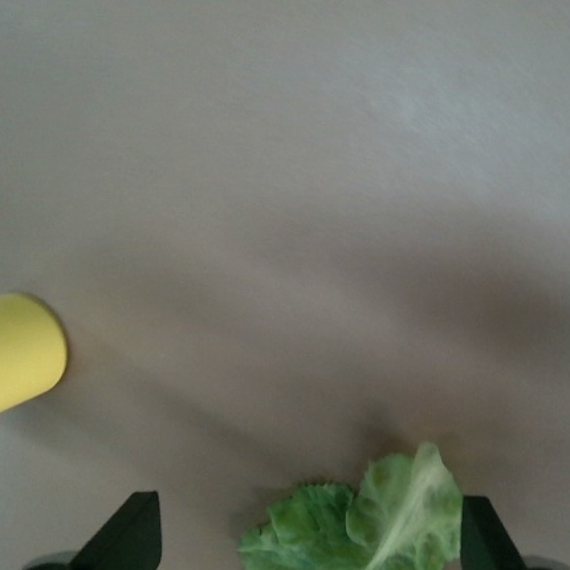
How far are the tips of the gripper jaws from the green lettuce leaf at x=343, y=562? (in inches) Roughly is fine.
5 inches
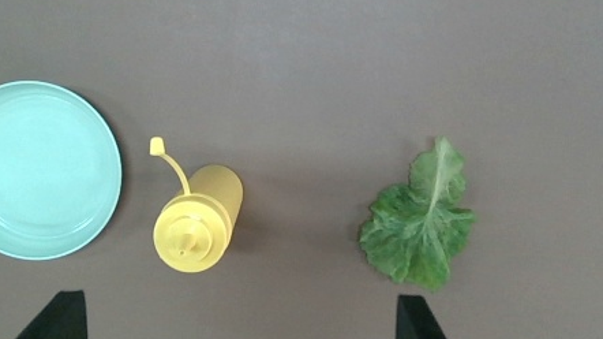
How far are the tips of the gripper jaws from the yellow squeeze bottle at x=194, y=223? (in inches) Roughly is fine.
11 inches
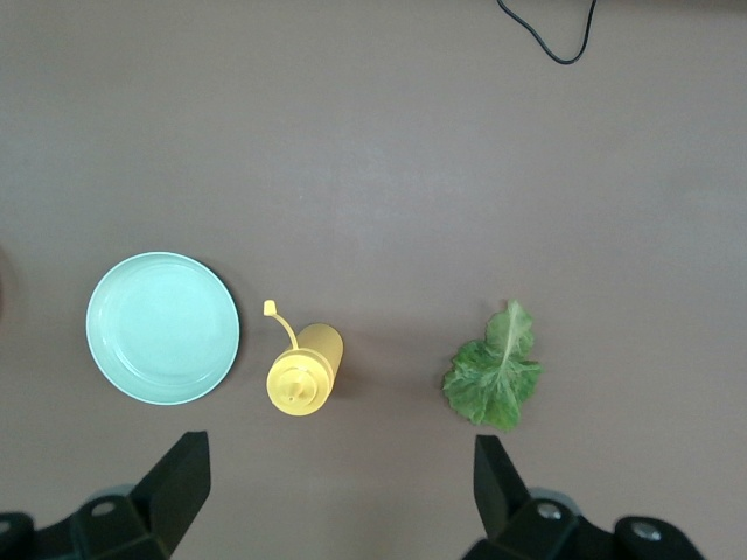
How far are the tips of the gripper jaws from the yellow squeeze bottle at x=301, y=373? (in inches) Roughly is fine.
11 inches
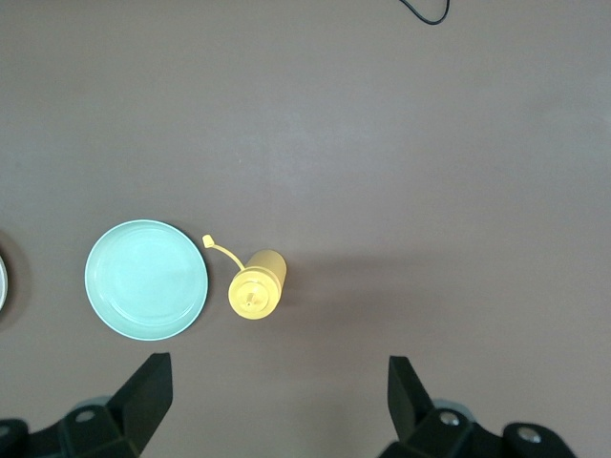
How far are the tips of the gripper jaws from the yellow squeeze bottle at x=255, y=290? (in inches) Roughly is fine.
11 inches
